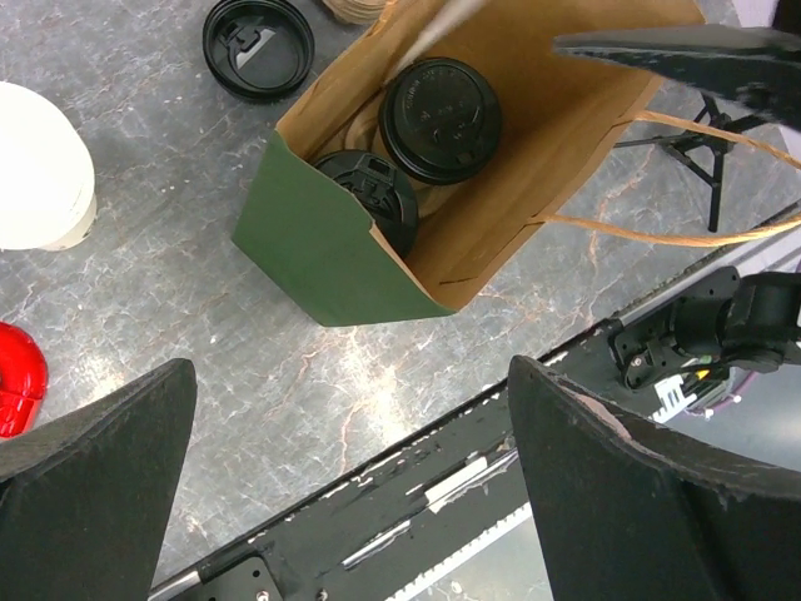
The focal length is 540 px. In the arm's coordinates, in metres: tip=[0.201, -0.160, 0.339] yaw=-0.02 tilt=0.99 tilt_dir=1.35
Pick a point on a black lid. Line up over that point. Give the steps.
Black lid: at (257, 30)
Going straight down, the gripper lands at: (242, 353)
Error right in the picture: about 0.006 m
Error up in the picture: about 0.276 m
Picture right, in the arm's axes = (cos(yaw), sin(yaw)) = (cos(-0.02), sin(-0.02)) = (1.000, -0.020)
Picture up, in the arm's axes = (-sin(yaw), cos(yaw)) = (0.020, 1.000)
Move = error right * picture right + error up * picture up = 0.006 * (1.000, -0.020) + 0.276 * (0.020, 1.000) = (0.012, 0.276) m
Target = tip + move = (0.201, -0.160) + (0.012, 0.276) = (0.213, 0.116) m
Distance to move = sqrt(0.012^2 + 0.276^2) = 0.276 m
Lined up to begin with (within 0.02 m)? 0.276 >= 0.02, so no
